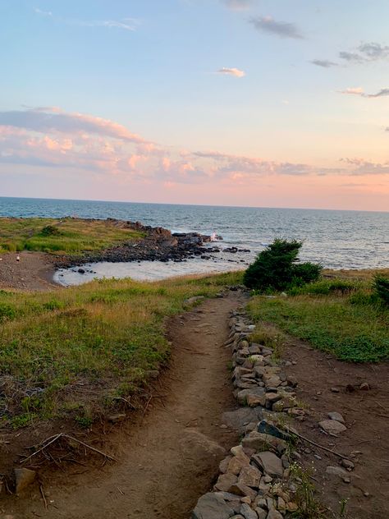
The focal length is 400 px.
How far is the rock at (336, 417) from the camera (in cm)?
741.8
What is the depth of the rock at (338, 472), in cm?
584.4
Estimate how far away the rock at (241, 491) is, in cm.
523.8
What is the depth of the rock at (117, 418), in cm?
727.7
